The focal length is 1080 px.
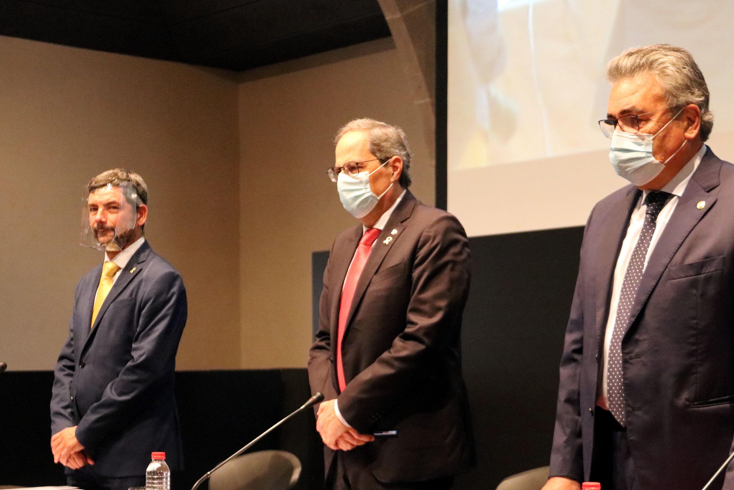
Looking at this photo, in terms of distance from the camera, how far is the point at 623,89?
83.7 inches

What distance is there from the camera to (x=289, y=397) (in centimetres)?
522

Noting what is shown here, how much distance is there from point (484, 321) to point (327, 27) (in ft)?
10.8

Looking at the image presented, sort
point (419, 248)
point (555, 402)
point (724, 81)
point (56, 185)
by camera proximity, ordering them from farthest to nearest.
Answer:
point (56, 185) > point (555, 402) > point (724, 81) > point (419, 248)

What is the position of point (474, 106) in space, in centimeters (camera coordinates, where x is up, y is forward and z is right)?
(59, 461, 46)

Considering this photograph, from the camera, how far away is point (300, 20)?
23.9 feet

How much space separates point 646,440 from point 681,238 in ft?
1.26

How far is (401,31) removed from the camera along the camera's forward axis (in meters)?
5.99

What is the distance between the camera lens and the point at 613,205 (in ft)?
7.41

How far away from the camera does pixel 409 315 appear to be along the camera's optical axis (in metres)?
2.77

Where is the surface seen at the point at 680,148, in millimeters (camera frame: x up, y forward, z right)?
(190, 2114, 618)

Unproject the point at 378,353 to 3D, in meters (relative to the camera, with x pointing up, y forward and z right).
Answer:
(-0.28, 2.82, 0.03)

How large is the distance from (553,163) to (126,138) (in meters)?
4.25

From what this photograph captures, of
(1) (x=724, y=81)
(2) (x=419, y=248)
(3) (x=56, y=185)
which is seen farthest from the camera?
(3) (x=56, y=185)

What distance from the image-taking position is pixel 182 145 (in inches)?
316

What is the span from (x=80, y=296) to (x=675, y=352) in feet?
7.14

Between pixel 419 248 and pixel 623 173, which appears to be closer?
pixel 623 173

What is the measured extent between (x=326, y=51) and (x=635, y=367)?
609 centimetres

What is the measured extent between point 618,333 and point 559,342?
2396mm

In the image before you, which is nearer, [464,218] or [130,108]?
[464,218]

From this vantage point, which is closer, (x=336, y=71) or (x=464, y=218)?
(x=464, y=218)

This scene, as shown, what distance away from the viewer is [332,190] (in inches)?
301

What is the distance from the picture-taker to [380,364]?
2.70 metres
